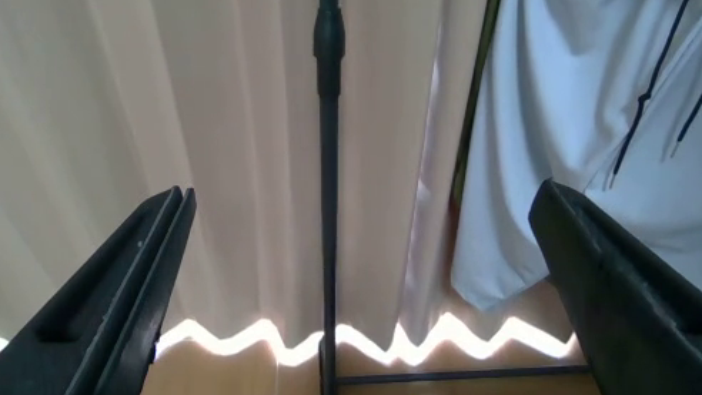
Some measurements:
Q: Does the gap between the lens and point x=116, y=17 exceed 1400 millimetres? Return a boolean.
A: False
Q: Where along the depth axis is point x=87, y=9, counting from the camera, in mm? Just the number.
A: 671
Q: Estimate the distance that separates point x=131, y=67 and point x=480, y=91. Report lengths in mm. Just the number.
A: 557
